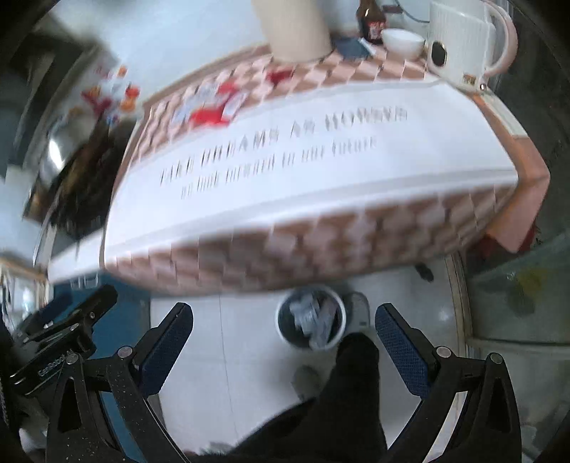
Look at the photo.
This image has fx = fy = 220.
[INFO] depth to the spot at (427, 359): 6.2 centimetres
[INFO] point-to-point distance the spot at (220, 155)–the spot at (182, 200): 10.8 centimetres
[INFO] closer: the spot at (421, 251) or the spot at (182, 200): the spot at (182, 200)
[INFO] nearer item, the spot at (281, 111) vs the spot at (395, 415): the spot at (281, 111)
[INFO] the spot at (220, 155) depth value: 36.9 centimetres
[INFO] line length the spot at (281, 111) to the spot at (174, 331): 39.8 centimetres
[INFO] the spot at (427, 359) to the spot at (421, 251) straight line: 43.8 centimetres
[INFO] the spot at (174, 331) z distance from camera: 8.9 centimetres
